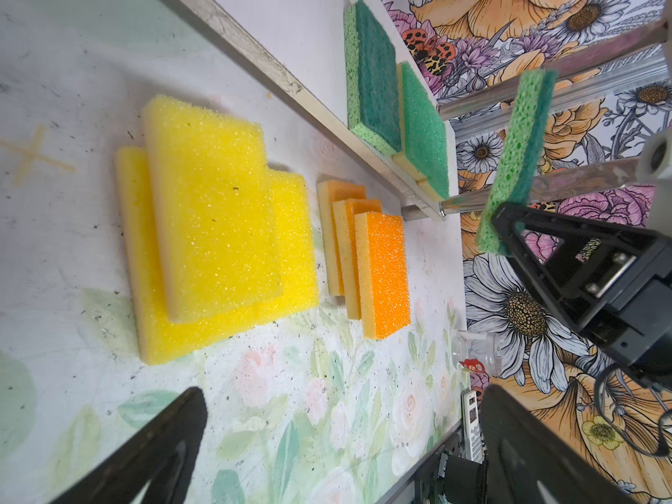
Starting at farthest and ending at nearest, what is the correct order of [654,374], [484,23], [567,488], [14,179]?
[484,23]
[654,374]
[14,179]
[567,488]

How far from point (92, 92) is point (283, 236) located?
14.0cm

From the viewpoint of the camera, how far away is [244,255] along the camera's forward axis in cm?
18.0

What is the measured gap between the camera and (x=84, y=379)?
5.99 inches

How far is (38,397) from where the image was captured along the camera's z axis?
140 mm

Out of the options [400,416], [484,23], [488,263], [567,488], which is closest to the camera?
[567,488]

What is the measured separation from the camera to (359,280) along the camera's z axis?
28.4 cm

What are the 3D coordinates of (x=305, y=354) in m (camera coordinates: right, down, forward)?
(-0.029, 0.091, 0.275)

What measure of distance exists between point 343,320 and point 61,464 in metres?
0.231

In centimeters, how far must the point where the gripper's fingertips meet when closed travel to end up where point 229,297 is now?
10.2

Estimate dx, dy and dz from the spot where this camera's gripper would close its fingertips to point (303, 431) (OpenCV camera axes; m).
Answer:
(-0.032, 0.105, 0.169)

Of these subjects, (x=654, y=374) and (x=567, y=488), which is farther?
(x=654, y=374)

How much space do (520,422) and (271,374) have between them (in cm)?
20.3

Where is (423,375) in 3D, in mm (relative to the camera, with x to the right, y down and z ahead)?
(152, 197, 487)

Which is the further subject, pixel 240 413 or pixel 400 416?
pixel 400 416

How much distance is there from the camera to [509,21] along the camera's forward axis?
1.772ft

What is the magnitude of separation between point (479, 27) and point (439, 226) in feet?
1.271

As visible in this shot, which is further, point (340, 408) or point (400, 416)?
point (400, 416)

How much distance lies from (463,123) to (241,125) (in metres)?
0.848

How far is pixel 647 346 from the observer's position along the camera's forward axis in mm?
150

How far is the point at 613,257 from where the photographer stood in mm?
156

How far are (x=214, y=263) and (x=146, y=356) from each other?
61 mm

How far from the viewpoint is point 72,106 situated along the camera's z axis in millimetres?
156

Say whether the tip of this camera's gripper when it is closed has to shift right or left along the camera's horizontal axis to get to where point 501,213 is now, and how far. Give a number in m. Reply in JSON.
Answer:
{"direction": "right", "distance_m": 0.110}

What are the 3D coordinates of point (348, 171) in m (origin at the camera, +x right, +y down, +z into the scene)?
(0.017, -0.096, 0.359)

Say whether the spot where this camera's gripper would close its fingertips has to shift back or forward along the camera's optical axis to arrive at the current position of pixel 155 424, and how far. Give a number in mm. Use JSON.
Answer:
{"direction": "back", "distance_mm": 17}

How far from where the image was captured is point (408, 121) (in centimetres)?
30.9
